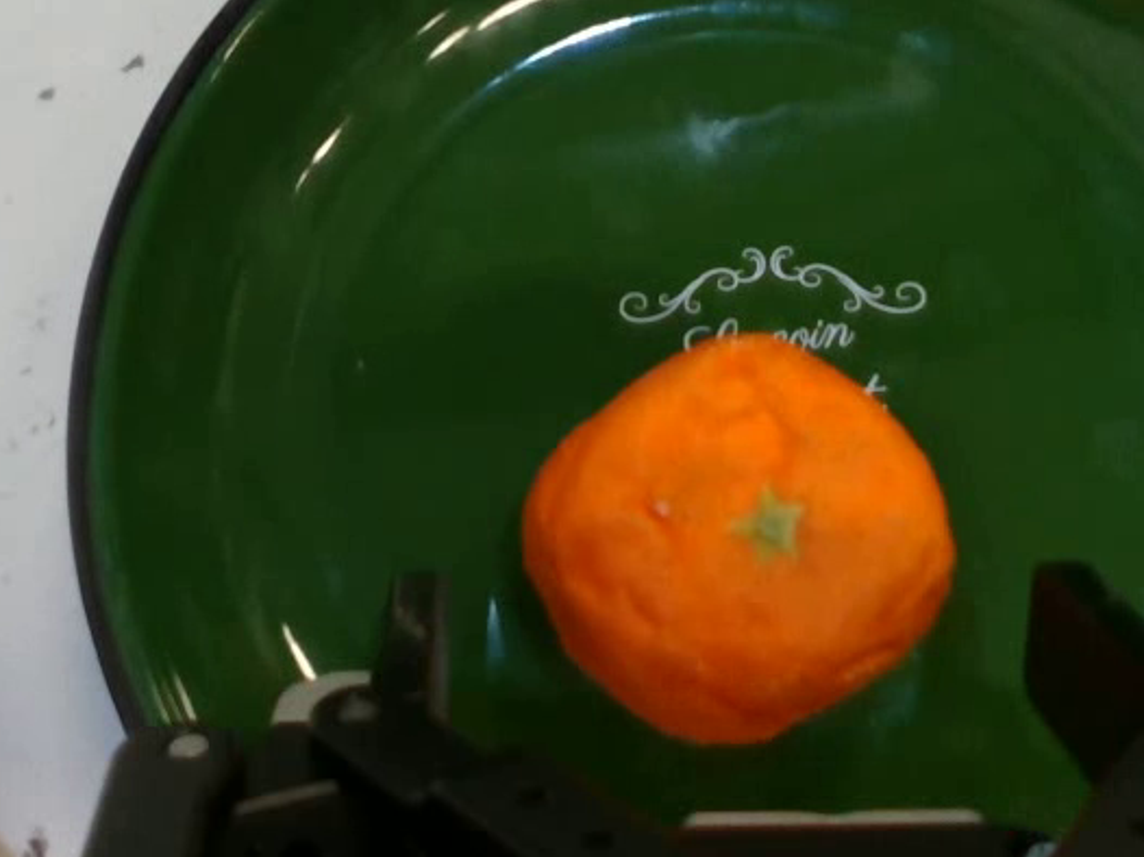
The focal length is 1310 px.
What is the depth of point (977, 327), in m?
0.235
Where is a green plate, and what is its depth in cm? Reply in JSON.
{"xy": [538, 127], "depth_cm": 25.0}
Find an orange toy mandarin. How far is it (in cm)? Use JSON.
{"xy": [740, 553], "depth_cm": 18.5}
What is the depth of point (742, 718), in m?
0.191
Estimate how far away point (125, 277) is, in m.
0.222
